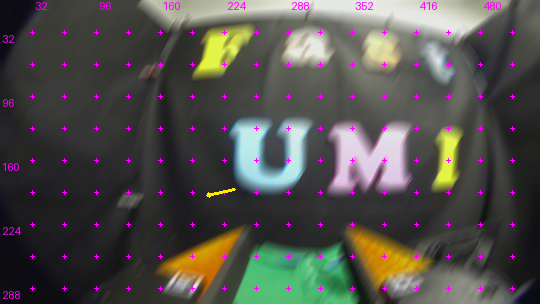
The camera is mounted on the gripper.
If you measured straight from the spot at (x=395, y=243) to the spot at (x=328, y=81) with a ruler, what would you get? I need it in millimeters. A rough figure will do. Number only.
903
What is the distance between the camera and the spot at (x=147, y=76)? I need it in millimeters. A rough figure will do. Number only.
881
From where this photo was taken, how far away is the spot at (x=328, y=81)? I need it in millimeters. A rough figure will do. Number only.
841
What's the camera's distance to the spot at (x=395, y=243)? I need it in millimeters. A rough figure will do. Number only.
744
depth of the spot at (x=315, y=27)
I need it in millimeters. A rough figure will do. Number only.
869
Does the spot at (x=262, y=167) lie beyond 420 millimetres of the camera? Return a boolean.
True
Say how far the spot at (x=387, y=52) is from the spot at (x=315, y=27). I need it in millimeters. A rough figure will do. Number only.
397
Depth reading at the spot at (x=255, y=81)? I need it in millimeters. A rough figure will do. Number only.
874
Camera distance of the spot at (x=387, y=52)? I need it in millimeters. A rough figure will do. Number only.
816
